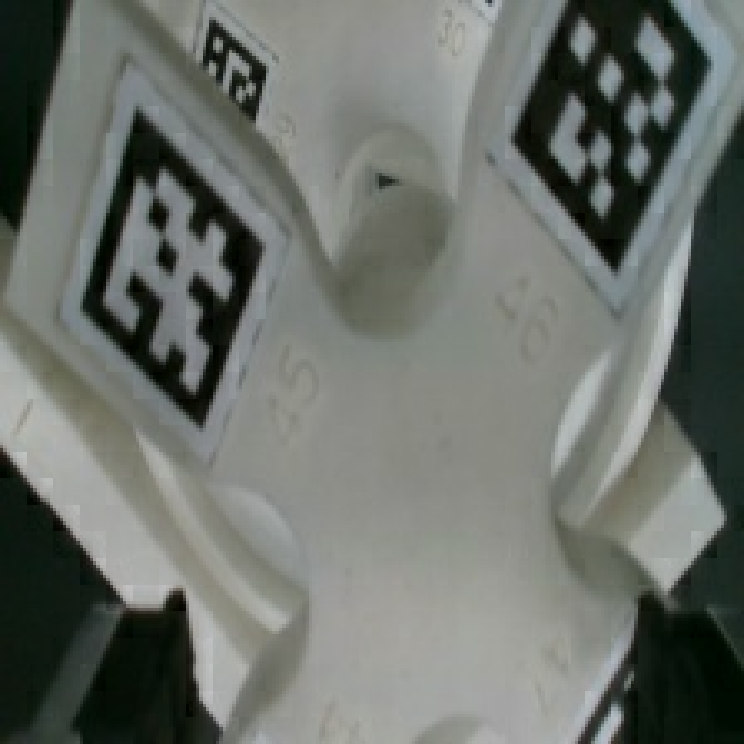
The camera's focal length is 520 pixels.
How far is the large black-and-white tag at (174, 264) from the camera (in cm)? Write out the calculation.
Physical span ≈ 2.7 cm
Endpoints: (82, 241), (269, 289)
Span in pixels = √((269 − 82)² + (289 − 241)²) = 193 px
Depth = focal length × physical span ÷ span in pixels = 520 × 2.7 ÷ 193 = 7.3 cm
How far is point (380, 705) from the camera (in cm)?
9.2
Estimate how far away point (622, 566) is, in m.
0.095
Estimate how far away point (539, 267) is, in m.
0.077
